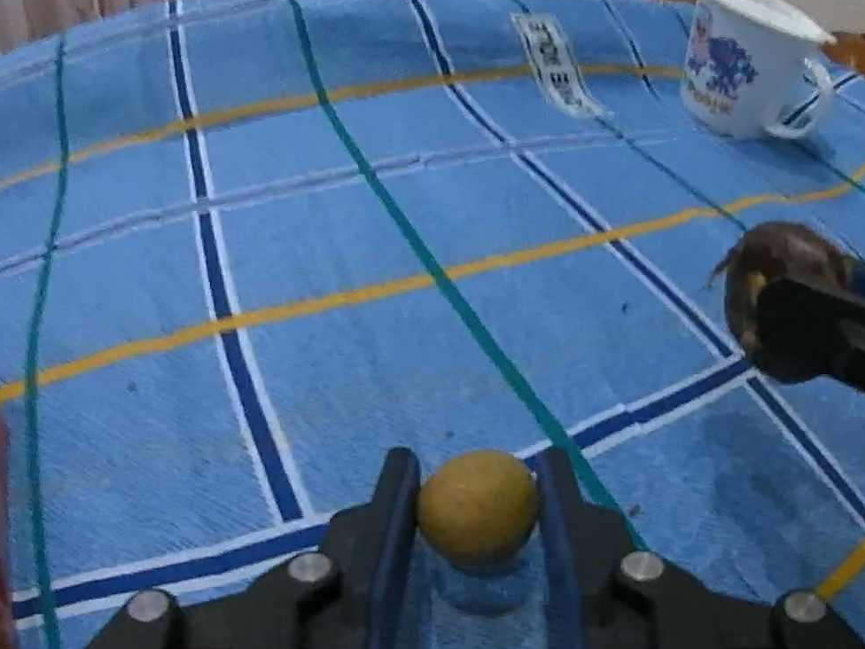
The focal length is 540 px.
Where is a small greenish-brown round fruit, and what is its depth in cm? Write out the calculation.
Location: (480, 499)
Edges: (436, 551), (523, 464)
Apparent size = √((523 - 436)² + (551 - 464)²) = 123 px
Actual size ≈ 2.6 cm
Depth = focal length × actual size / apparent size = 540 × 2.6 / 123 = 11.4 cm
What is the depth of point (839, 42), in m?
1.804
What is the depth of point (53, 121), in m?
0.225
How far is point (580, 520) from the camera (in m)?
0.092
